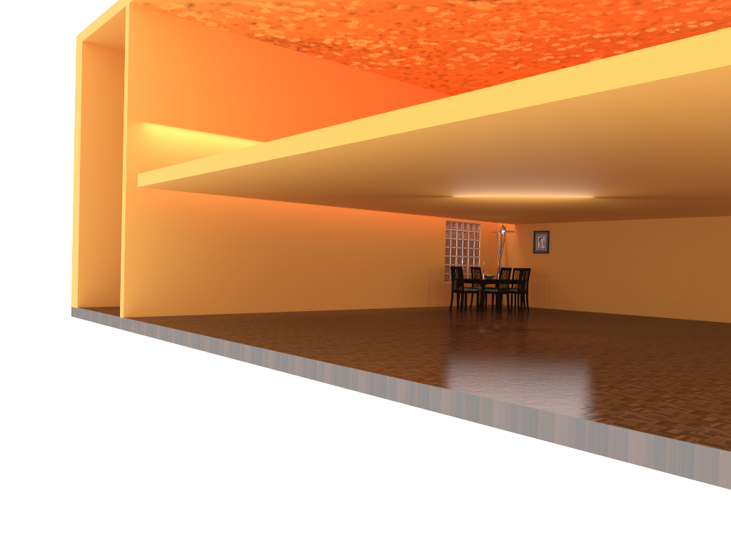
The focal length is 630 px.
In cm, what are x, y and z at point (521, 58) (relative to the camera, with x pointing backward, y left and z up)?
(-1027, -253, 349)

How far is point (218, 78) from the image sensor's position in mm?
9291

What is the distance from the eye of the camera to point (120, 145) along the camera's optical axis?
34.1 feet

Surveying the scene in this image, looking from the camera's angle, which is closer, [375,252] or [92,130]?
[92,130]

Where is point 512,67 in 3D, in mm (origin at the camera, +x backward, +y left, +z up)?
(-10720, -2484, 3500)

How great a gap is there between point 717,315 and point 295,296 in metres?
6.86

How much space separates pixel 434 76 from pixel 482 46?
1723 millimetres

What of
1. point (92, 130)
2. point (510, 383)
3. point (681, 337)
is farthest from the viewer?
point (92, 130)

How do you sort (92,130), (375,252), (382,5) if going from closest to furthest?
(382,5)
(92,130)
(375,252)

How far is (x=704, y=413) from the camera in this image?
355 centimetres

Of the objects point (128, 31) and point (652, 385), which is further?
point (128, 31)

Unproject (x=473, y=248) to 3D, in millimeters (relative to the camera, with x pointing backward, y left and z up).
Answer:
(-13166, -2249, 527)

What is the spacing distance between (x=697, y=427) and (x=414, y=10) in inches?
269

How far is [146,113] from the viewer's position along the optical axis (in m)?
8.62

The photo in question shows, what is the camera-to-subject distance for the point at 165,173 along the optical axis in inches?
295

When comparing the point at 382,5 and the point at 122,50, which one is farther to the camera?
the point at 122,50

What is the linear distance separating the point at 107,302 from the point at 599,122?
28.3 ft

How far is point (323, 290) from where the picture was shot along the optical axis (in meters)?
10.6

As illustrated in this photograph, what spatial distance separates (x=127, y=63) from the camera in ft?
27.7

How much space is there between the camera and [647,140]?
176 inches

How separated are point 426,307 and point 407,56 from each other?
14.9 ft

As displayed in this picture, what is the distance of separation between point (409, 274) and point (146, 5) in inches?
246

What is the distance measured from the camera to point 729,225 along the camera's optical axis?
10.2m
